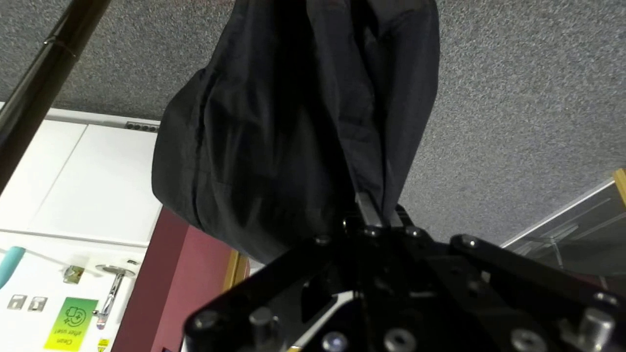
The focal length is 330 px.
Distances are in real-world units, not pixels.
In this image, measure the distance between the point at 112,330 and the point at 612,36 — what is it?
294.0 cm

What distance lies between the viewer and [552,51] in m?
1.532

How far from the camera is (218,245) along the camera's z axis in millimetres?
2560

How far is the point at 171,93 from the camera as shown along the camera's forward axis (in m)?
1.971

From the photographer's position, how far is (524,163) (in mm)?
2253

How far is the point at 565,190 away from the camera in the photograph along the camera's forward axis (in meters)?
2.487

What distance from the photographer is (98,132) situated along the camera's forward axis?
6.658 ft

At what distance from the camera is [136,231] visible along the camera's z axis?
1732 millimetres

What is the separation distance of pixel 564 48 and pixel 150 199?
216.5cm

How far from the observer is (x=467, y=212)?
9.574 ft

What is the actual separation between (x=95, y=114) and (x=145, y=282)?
4.039 ft

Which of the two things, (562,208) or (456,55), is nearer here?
(456,55)

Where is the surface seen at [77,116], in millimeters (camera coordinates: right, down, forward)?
(-1480, -382, 2150)

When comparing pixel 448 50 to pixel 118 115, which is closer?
pixel 448 50

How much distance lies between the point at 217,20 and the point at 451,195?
83.66 inches

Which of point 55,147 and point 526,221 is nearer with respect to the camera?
point 55,147

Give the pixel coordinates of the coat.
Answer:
[293,136]

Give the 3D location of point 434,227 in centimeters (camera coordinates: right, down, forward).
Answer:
(120.7, 49.4, 320.5)
